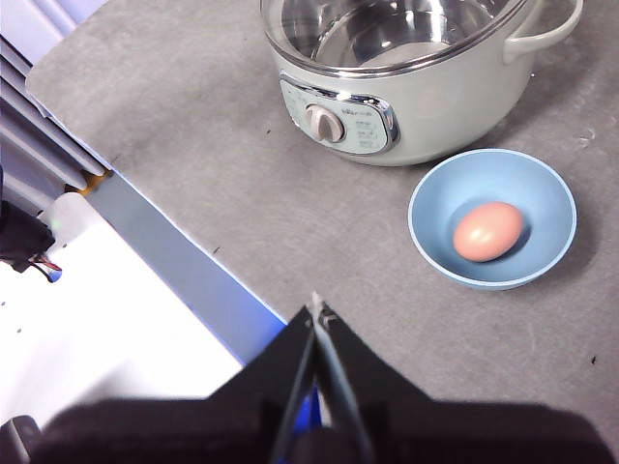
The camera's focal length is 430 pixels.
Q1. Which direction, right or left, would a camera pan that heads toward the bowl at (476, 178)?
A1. Right

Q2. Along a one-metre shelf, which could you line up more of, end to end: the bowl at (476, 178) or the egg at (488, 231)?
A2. The egg

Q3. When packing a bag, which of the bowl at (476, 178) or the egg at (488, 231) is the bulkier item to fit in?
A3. The bowl

